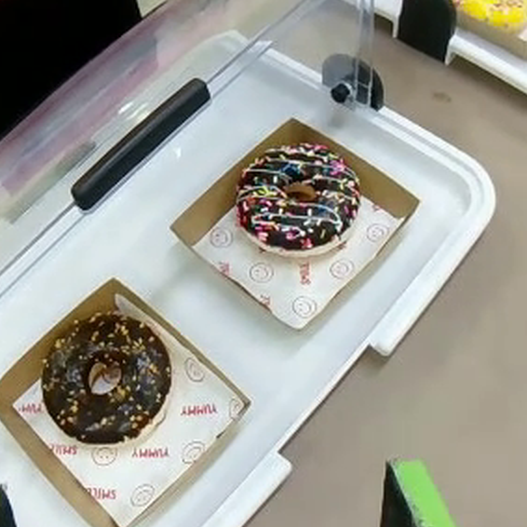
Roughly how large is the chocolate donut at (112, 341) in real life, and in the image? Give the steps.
True size: about 9.3 cm
Edges: (106, 313), (106, 444)
Size in pixels = 444 - 313 = 131 px
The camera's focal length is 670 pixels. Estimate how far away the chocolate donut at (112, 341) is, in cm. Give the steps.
Distance from the camera = focal length * true size / size in pixels = 670 * 9.3 / 131 = 47.6 cm
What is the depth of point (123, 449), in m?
0.45
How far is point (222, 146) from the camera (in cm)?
55.8
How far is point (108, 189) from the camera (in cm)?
33.9
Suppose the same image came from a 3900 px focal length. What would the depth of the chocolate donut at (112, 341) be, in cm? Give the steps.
Distance from the camera = focal length * true size / size in pixels = 3900 * 9.3 / 131 = 276.9 cm
